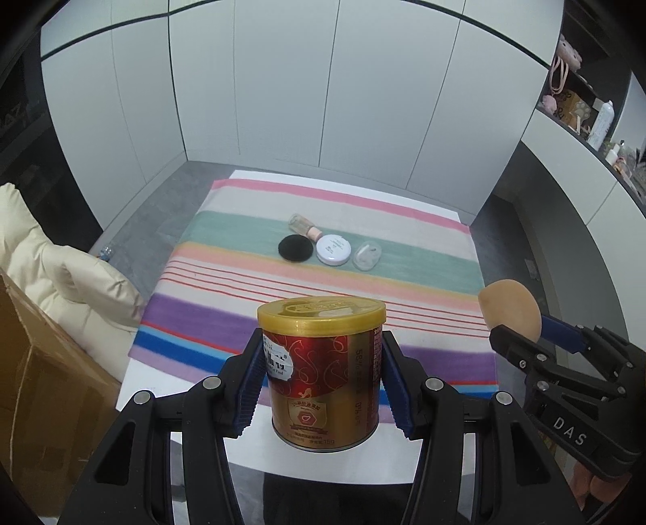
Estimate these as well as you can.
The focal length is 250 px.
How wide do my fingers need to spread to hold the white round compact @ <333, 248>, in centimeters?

5.6 cm

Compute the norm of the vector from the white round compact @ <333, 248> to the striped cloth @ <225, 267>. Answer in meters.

0.174 m

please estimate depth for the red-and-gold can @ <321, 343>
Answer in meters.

0.084 m

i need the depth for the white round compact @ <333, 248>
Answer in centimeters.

39.4 cm

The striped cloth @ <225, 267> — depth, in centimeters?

37.2 cm

